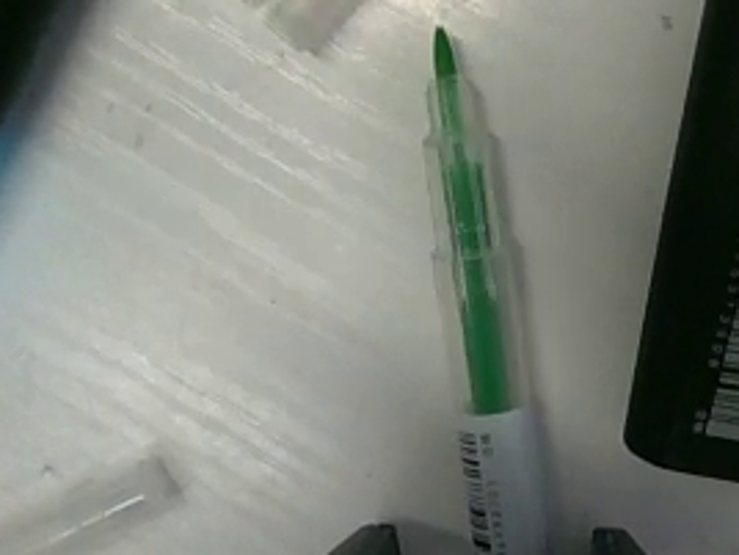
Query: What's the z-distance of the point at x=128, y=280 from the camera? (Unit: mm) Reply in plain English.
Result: Looking through the camera, the point at x=128, y=280 is about 145 millimetres away.
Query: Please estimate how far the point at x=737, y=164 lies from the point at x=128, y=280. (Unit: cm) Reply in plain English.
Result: distance from the point at x=737, y=164 to the point at x=128, y=280 is roughly 7.7 centimetres
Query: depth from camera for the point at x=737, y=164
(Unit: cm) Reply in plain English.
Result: The distance between the lens and the point at x=737, y=164 is 11.8 centimetres.
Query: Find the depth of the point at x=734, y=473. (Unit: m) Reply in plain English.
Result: The point at x=734, y=473 appears at a camera distance of 0.127 metres.
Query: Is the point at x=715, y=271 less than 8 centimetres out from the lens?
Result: no
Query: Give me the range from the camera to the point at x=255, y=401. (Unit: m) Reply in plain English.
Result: From the viewpoint of this photo, the point at x=255, y=401 is 0.146 metres away.
